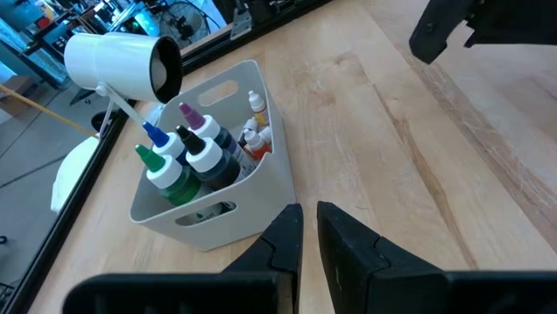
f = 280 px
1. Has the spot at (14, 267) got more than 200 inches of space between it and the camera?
no
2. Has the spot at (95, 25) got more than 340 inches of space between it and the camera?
no
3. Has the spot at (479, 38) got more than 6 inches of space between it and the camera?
yes
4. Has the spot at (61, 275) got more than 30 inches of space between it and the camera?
no
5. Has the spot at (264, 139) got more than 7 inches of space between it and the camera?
yes
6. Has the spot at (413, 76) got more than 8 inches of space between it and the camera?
yes
